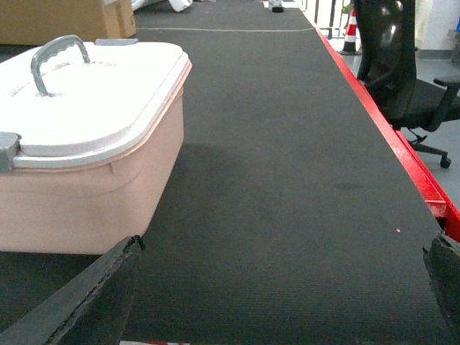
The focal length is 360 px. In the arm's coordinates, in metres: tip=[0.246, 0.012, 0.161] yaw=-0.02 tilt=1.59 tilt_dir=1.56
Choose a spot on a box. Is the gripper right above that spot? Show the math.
Box: pixel (78, 189)
Going straight down, the gripper lands: below the image
Offset right in the image: about -0.163 m
Offset up in the image: about 0.183 m
Image right, in the arm's axes = (cos(yaw), sin(yaw)) = (cos(-0.02), sin(-0.02)) = (1.000, -0.020)
Image up, in the arm's axes = (-sin(yaw), cos(yaw)) = (0.020, 1.000)
Move = offset right * image right + offset up * image up = -0.163 * (1.000, -0.020) + 0.183 * (0.020, 1.000) = (-0.159, 0.186) m
New position = tip + move = (0.246, 0.012) + (-0.159, 0.186) = (0.087, 0.198) m
Length of the move = sqrt((-0.159)^2 + 0.186^2) = 0.245 m
Lined up (within 0.02 m)? 0.245 >= 0.02, so no
